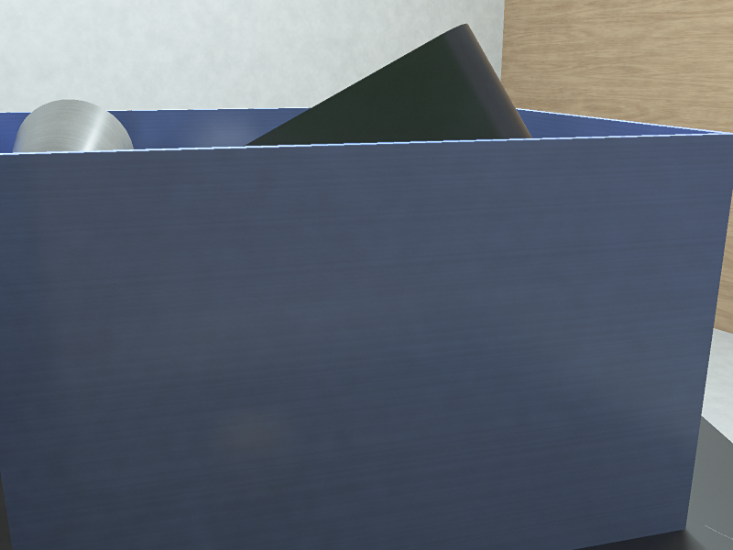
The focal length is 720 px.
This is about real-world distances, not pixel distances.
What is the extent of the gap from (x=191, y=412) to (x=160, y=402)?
1.4cm

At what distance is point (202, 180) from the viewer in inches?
11.37

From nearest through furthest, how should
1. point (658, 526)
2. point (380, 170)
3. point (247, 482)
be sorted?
1. point (380, 170)
2. point (247, 482)
3. point (658, 526)

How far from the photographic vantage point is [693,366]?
37.8cm

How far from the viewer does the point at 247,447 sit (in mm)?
325

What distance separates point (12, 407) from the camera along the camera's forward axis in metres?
0.294

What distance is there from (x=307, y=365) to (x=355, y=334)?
0.083 feet

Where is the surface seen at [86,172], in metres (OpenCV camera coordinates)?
(-0.108, -0.039, 0.277)

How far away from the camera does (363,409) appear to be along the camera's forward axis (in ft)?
1.098

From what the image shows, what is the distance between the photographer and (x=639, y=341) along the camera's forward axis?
1.196 ft

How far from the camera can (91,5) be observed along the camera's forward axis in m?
2.641

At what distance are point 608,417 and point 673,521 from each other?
0.085 meters

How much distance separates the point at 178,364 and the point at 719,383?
106.80 inches

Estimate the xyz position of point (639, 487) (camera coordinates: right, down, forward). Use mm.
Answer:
(148, 115, 390)

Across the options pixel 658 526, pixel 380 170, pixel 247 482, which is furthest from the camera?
pixel 658 526

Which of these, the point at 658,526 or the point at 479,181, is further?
the point at 658,526

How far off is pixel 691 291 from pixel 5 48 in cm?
269.4

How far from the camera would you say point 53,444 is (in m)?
0.302

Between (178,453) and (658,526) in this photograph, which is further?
(658,526)

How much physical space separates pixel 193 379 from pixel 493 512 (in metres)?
0.170

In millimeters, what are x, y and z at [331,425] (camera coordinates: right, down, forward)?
(-16, 70, 333)

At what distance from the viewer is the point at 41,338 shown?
0.289m

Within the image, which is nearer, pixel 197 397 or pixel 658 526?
pixel 197 397
